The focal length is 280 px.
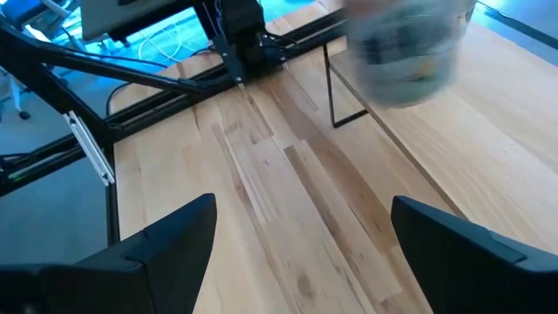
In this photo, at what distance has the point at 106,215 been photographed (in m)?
0.51

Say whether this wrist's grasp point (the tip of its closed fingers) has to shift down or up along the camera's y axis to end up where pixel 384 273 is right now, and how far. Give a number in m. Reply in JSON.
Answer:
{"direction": "down", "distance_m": 0.133}

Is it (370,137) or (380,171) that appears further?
(370,137)

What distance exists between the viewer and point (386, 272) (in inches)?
14.34

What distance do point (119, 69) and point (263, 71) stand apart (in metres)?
0.28

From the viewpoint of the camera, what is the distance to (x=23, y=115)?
7.492ft

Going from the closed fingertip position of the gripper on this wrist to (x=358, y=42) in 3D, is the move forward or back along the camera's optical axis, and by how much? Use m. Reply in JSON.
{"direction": "forward", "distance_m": 0.059}

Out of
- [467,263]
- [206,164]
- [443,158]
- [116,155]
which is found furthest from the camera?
[116,155]

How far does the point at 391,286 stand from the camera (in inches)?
13.94

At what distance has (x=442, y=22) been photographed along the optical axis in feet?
0.46

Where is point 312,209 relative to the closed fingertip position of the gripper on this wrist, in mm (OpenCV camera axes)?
(32, 63, 325)

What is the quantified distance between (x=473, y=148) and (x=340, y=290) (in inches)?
9.08

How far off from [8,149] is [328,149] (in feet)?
8.84

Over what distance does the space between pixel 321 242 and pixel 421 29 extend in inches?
12.68

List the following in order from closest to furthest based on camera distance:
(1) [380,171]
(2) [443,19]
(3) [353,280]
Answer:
(2) [443,19]
(3) [353,280]
(1) [380,171]

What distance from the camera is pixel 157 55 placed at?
2411mm

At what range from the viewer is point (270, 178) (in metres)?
0.48

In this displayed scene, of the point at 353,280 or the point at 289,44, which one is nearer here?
the point at 353,280

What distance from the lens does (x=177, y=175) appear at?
1.730 ft

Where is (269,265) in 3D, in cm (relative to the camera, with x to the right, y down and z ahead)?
(-2.1, 15.4, 40.0)

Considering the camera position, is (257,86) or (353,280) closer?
(353,280)

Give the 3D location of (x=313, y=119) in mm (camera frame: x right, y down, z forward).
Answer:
(54, -71, 535)

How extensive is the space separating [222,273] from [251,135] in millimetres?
251

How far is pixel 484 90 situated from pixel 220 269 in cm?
40.8

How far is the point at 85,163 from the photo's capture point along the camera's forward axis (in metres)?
0.61

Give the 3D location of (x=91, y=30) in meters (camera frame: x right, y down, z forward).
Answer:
(-0.560, -0.365, 0.812)

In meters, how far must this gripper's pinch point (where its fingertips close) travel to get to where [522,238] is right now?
0.22
